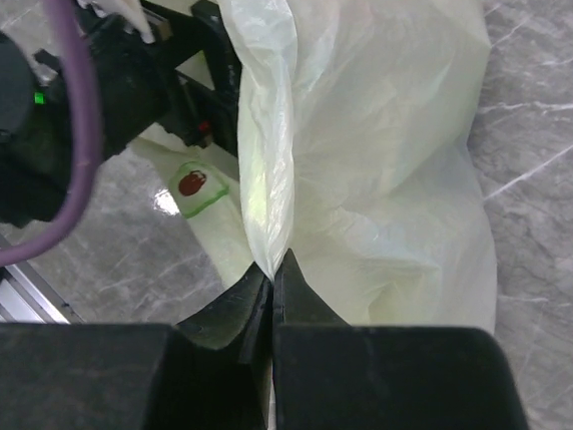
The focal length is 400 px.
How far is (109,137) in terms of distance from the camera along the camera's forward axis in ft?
0.698

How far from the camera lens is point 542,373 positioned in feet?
0.914

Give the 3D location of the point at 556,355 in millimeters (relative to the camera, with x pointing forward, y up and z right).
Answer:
(277, -100, 193)

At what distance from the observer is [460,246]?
263 mm

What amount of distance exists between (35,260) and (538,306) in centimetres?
44.6

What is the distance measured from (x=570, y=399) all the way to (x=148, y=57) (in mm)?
351

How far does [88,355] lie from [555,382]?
33.7 cm

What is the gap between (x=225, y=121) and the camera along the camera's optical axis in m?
0.239

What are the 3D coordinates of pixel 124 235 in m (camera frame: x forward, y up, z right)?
(0.369, -0.019, -0.151)

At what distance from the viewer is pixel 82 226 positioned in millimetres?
381

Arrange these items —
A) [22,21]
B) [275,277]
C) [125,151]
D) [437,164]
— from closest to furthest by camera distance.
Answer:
[275,277] → [437,164] → [125,151] → [22,21]

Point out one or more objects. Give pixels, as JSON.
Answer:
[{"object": "bag", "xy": [374, 149]}]

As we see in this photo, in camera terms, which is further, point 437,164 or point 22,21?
point 22,21

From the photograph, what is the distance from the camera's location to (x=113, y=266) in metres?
0.369

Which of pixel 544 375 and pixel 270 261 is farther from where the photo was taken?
pixel 544 375

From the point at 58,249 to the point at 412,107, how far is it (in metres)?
0.349

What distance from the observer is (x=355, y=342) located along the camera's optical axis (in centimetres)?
3.3

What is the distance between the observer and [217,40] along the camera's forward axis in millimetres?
193
